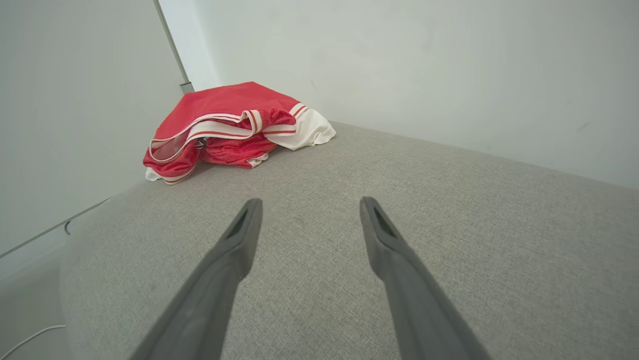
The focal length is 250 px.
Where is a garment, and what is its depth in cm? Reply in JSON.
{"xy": [227, 124], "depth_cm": 34.8}
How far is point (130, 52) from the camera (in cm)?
83.2
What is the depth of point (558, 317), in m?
0.15
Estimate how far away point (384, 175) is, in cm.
29.7
